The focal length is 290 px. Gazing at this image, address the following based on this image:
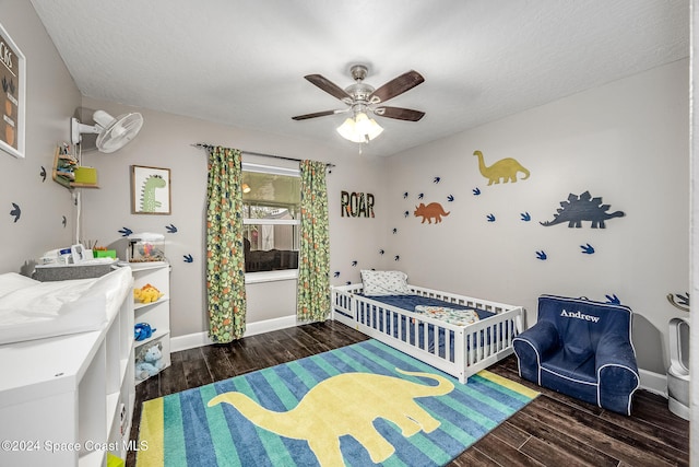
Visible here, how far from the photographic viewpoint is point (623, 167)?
2.37 meters

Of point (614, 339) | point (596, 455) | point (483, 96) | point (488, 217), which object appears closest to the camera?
point (596, 455)

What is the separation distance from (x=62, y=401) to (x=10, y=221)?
1293mm

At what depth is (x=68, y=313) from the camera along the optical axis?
83cm

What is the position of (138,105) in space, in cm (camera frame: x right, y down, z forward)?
(-207, -125, 280)

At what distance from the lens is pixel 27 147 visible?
4.90ft

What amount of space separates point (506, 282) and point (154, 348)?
3494 mm

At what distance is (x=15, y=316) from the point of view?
80cm

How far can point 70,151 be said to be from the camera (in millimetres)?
2225

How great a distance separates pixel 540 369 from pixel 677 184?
5.65ft

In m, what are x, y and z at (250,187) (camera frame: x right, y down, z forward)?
(-1.23, -0.57, 3.56)

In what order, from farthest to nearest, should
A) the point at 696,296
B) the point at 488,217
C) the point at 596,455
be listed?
the point at 488,217 > the point at 596,455 > the point at 696,296

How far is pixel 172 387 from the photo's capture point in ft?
7.55

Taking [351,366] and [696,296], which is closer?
[696,296]

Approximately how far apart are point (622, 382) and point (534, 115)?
2.38 meters

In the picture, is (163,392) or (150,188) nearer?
(163,392)

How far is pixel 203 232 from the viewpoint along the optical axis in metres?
3.17

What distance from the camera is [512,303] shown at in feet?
10.0

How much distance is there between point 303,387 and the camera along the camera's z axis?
2281mm

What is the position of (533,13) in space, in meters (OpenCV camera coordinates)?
(1.06, -1.27, 1.65)

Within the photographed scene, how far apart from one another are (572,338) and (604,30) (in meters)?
2.28

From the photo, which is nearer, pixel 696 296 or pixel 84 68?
pixel 696 296

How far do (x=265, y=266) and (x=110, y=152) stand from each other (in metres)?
1.95
